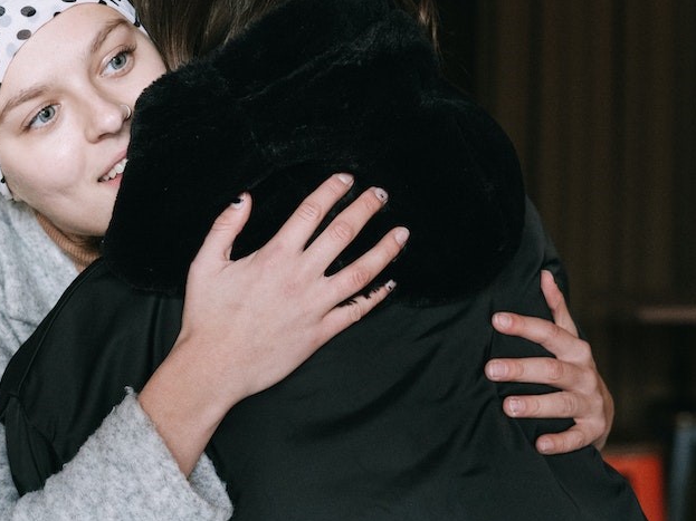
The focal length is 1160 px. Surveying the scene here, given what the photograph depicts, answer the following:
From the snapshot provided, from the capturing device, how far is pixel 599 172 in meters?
4.43

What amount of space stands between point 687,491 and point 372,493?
293 cm

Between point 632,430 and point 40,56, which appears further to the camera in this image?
point 632,430

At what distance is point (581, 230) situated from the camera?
4455 millimetres

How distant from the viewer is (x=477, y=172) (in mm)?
844

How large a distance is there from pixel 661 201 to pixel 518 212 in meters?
3.67

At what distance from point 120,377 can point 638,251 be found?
12.5 feet

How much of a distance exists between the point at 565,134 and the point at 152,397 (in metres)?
3.76

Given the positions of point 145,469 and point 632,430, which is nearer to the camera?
point 145,469

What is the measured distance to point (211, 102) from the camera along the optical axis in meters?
0.77

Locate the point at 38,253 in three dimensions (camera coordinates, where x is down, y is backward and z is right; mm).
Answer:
(-6, -1078, -294)

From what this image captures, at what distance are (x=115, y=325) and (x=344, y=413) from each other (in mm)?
183

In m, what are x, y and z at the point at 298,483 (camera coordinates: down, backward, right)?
(0.15, -0.81, -0.03)

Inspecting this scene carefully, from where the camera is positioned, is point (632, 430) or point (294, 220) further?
point (632, 430)

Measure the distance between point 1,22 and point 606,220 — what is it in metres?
3.73

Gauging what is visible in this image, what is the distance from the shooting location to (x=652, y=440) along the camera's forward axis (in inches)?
154

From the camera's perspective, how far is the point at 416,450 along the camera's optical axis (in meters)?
0.82

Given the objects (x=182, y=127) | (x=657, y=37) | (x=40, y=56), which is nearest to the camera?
(x=182, y=127)

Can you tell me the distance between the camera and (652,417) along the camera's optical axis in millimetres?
3944

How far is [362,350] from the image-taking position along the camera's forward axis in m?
0.85

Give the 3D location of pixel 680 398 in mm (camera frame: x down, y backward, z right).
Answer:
(505, -4401, 1212)

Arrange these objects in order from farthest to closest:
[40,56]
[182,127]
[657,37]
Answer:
[657,37] > [40,56] > [182,127]

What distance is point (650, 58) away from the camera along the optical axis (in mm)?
4363
